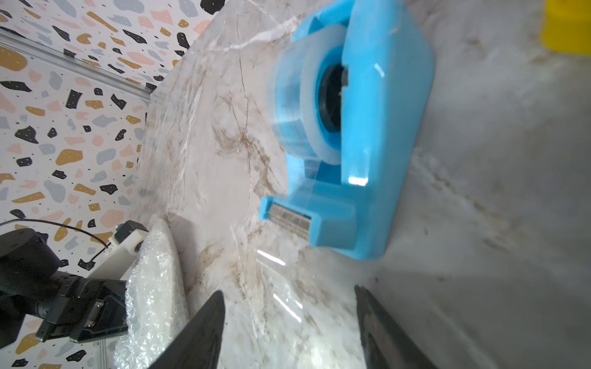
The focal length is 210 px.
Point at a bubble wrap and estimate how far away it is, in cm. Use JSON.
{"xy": [154, 294], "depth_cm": 21.2}
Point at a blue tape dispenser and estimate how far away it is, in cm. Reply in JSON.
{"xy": [351, 78], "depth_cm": 7.3}
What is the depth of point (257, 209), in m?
0.17
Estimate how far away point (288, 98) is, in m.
0.08
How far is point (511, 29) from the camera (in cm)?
7.5
